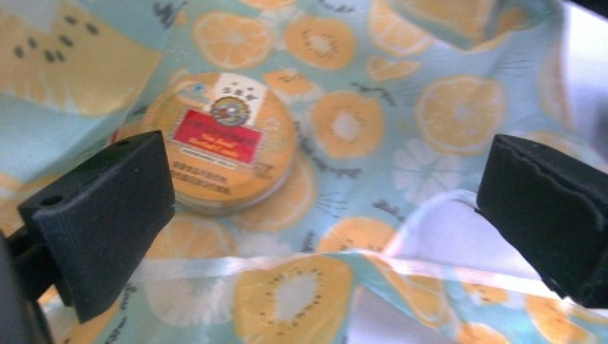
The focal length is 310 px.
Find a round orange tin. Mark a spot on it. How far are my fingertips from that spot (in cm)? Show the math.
Where the fingertips would meet: at (317, 158), depth ≈ 10.8 cm
Round orange tin: at (222, 146), depth ≈ 14.3 cm
Ahead = object depth − fingertip depth = 14.3 − 10.8 = 3.5 cm
Right of the fingertips ≈ -4.2 cm
Down from the fingertips ≈ -0.7 cm
Straight-line distance = √(ahead² + right² + down²) = √(3.5² + (-4.2)² + (-0.7)²) = 5.5 cm
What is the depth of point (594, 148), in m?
0.227
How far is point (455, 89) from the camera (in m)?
0.191
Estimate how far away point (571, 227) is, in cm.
6.3
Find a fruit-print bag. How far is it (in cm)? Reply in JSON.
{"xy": [373, 122], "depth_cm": 18.5}
